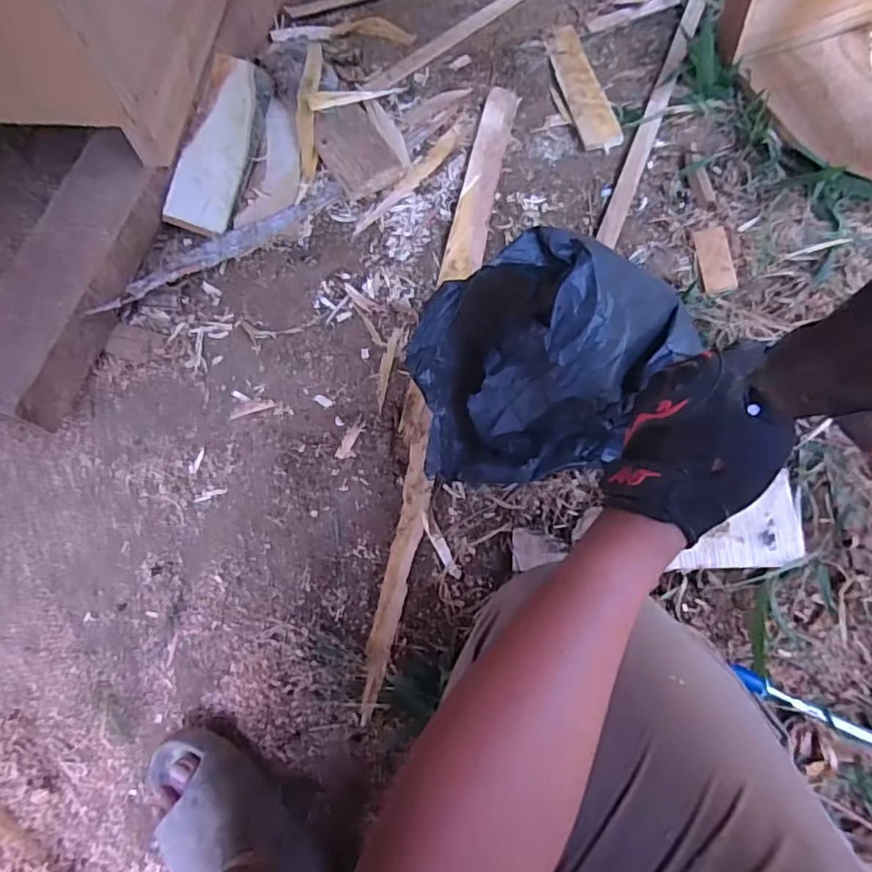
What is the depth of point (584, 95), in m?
0.823
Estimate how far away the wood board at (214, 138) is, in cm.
77.6
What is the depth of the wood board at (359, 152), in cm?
77.8
